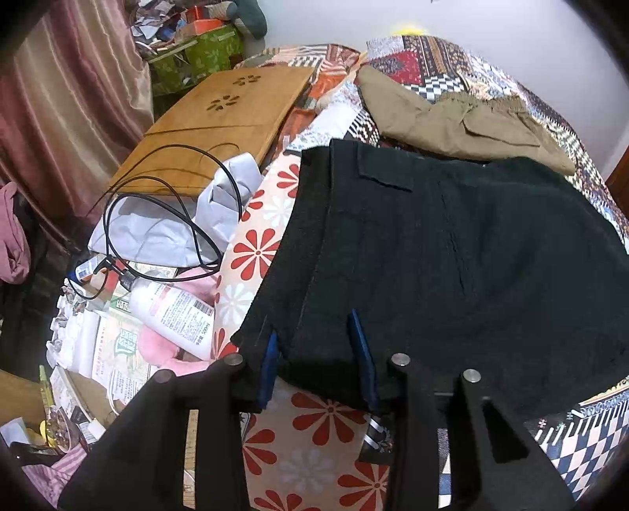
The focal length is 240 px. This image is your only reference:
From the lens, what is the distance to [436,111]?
0.876 ft

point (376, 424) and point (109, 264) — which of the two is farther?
point (109, 264)

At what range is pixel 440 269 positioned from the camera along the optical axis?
0.132 meters

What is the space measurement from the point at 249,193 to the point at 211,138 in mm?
165

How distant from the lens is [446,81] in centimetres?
34.3

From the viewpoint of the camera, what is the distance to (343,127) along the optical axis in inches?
9.19

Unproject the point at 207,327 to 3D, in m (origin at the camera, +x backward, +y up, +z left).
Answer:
(-0.263, -0.088, 0.131)

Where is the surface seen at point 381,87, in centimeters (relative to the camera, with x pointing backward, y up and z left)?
(-27.9, 24.0, -9.4)

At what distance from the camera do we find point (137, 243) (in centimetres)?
38.0

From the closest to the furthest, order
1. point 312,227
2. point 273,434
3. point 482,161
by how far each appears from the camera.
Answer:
1. point 273,434
2. point 312,227
3. point 482,161

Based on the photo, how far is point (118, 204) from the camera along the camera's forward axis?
42.1 centimetres

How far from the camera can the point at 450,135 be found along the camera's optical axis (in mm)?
238

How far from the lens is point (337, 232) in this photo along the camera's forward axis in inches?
5.45

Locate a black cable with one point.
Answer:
[165,221]

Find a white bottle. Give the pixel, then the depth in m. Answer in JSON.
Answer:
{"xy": [173, 314], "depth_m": 0.243}

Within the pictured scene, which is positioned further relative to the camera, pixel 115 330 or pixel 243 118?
pixel 243 118

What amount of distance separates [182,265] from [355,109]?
13.64 inches

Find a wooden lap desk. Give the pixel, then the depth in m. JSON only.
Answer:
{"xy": [219, 109], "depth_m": 0.417}

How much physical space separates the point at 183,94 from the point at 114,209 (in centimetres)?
108.1

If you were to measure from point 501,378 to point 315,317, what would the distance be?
0.109 m
